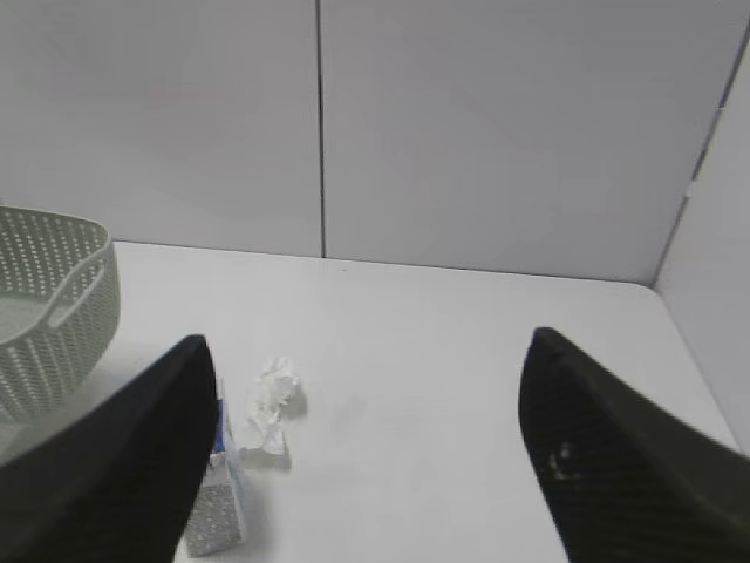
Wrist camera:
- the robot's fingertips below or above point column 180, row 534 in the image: above
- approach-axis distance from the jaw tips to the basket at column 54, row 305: 9 in
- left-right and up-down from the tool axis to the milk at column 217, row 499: 4 in left, then 8 in down
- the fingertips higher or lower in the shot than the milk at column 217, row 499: higher
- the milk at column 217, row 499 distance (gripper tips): 11 in
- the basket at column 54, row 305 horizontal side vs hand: left
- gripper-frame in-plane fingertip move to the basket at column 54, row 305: 8 in left, then 4 in down
